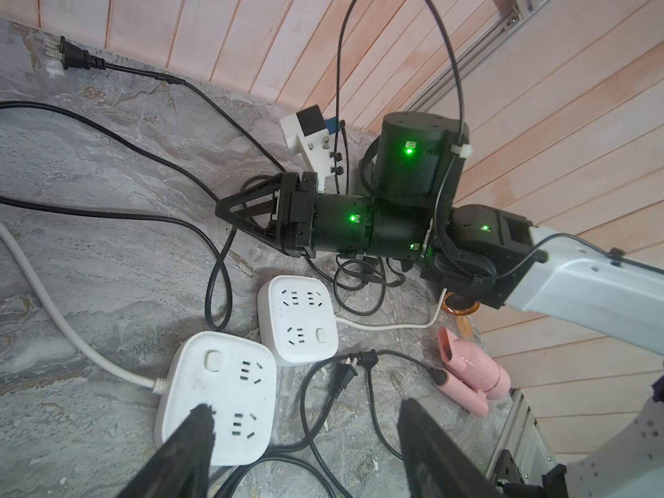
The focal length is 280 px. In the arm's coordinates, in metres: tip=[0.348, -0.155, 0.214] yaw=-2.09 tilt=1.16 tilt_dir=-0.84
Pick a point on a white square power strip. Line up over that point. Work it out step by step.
White square power strip: at (221, 374)
Going straight down, the gripper lands at: (166, 437)
Offset right in the picture ≈ 0.028 m
Offset up in the picture ≈ 0.044 m
Picture right, in the arm's axes = (cos(yaw), sin(yaw)) = (cos(-2.09), sin(-2.09)) = (-0.496, -0.868)
Picture up, in the arm's axes = (-sin(yaw), cos(yaw)) = (0.868, -0.496)
Move = offset right × picture right + offset up × picture up = 0.028 × (-0.496, -0.868) + 0.044 × (0.868, -0.496) = (0.024, -0.046) m
New position = tip + move = (0.348, -0.155) + (0.024, -0.046) = (0.372, -0.201) m
Distance to move = √(0.024² + (-0.046)²) = 0.052 m
Lined up to begin with (within 0.02 m)? 0.052 ≥ 0.02, so no
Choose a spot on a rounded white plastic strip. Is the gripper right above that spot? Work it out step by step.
Rounded white plastic strip: at (157, 384)
Going straight down, the gripper lands at: (166, 437)
Offset right in the picture ≈ -0.020 m
Offset up in the picture ≈ 0.032 m
Picture right, in the arm's axes = (cos(yaw), sin(yaw)) = (cos(-2.09), sin(-2.09)) = (-0.496, -0.868)
Picture up, in the arm's axes = (-sin(yaw), cos(yaw)) = (0.868, -0.496)
Move = offset right × picture right + offset up × picture up = -0.020 × (-0.496, -0.868) + 0.032 × (0.868, -0.496) = (0.038, 0.001) m
New position = tip + move = (0.348, -0.155) + (0.038, 0.001) = (0.386, -0.154) m
Distance to move = √(0.038² + 0.001²) = 0.038 m
Lined up (within 0.02 m)? 0.038 ≥ 0.02, so no
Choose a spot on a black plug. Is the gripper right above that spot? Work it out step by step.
Black plug: at (74, 57)
Going straight down, the gripper lands at: (166, 437)
Offset right in the picture ≈ -0.184 m
Offset up in the picture ≈ 0.323 m
Picture right, in the arm's axes = (cos(yaw), sin(yaw)) = (cos(-2.09), sin(-2.09)) = (-0.496, -0.868)
Picture up, in the arm's axes = (-sin(yaw), cos(yaw)) = (0.868, -0.496)
Move = offset right × picture right + offset up × picture up = -0.184 × (-0.496, -0.868) + 0.323 × (0.868, -0.496) = (0.372, 0.000) m
New position = tip + move = (0.348, -0.155) + (0.372, 0.000) = (0.720, -0.155) m
Distance to move = √(0.372² + 0.000²) = 0.372 m
Lined up (within 0.02 m)? 0.372 ≥ 0.02, so no
